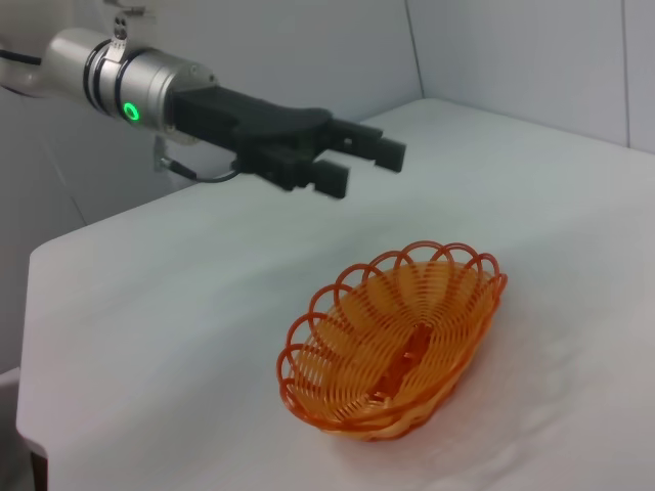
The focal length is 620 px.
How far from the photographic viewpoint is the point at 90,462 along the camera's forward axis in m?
0.41

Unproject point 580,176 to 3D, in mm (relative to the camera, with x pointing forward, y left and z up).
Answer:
(591, -233, 67)

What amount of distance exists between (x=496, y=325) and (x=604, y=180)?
22.7 centimetres

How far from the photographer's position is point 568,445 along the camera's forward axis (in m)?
0.33

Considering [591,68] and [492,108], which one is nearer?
[591,68]

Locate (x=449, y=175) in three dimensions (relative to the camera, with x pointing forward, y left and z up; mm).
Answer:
(673, -126, 78)

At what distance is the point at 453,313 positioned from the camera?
43.7cm

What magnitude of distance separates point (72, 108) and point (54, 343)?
2.004 feet

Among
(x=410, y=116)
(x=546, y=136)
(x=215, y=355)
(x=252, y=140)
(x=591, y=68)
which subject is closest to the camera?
(x=252, y=140)

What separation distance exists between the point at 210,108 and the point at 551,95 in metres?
0.43

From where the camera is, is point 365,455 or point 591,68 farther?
point 591,68

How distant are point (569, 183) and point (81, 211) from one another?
2.841 feet

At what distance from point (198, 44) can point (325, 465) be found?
2.062ft

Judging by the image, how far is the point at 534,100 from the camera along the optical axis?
0.72 metres

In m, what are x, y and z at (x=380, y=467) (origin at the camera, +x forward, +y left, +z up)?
(0.346, -0.026, -0.123)

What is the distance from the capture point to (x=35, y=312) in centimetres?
63.9

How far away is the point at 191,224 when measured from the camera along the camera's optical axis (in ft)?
2.43

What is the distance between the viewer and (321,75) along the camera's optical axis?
0.89 metres

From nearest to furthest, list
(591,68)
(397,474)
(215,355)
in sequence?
(397,474) < (215,355) < (591,68)

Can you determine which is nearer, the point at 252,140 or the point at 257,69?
the point at 252,140

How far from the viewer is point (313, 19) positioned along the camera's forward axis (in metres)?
0.86

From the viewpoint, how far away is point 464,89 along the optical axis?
84.9 cm

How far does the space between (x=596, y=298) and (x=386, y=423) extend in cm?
18.6
